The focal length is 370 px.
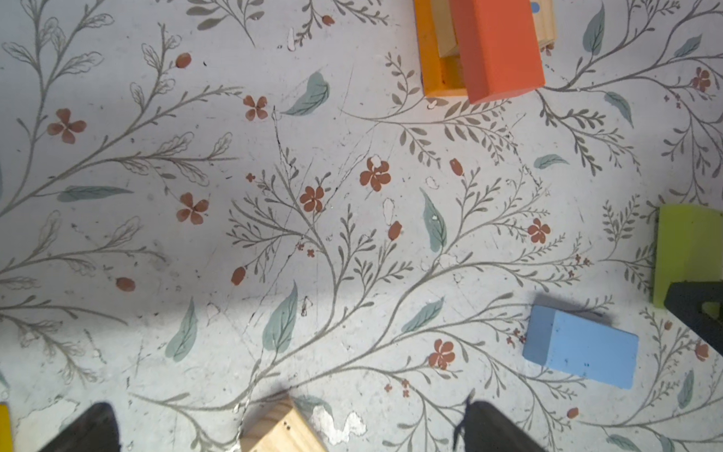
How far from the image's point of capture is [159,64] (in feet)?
0.51

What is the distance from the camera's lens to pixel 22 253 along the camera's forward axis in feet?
0.43

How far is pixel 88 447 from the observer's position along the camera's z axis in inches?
2.85

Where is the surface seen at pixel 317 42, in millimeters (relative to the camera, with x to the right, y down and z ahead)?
(-24, -88, 184)

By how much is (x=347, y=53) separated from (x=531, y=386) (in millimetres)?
201

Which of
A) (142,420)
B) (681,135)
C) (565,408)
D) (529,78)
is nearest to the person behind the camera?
(142,420)

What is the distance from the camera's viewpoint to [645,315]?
0.27 m

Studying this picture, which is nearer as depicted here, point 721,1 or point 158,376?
point 158,376

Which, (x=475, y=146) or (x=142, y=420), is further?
(x=475, y=146)

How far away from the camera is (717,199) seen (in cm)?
29.2

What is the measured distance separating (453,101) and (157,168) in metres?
0.16

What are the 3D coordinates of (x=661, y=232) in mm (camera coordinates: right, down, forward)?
(179, 3, 264)

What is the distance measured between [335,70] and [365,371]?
145 millimetres

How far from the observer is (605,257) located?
0.837ft

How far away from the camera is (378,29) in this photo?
0.20m

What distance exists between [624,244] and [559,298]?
58 millimetres

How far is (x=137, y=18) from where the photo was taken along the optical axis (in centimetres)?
15.0

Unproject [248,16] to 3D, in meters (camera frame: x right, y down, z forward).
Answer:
(-0.056, -0.096, 0.170)

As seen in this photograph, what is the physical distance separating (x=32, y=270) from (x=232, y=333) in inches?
3.48

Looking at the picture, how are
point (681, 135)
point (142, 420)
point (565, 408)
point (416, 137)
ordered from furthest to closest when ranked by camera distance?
1. point (681, 135)
2. point (565, 408)
3. point (416, 137)
4. point (142, 420)

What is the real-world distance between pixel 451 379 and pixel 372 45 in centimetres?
17.2

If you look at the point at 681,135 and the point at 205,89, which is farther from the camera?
the point at 681,135

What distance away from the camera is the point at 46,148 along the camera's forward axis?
0.14 meters
